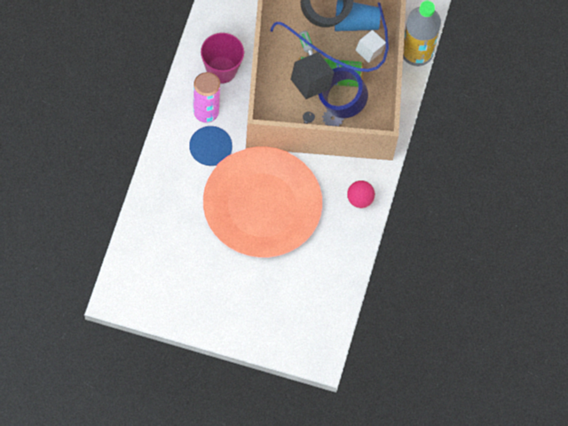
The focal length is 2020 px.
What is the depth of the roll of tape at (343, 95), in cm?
404.0
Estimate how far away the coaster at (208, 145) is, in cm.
404.0
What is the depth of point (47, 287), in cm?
482.6
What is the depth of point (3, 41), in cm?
507.0
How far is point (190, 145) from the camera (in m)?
4.08
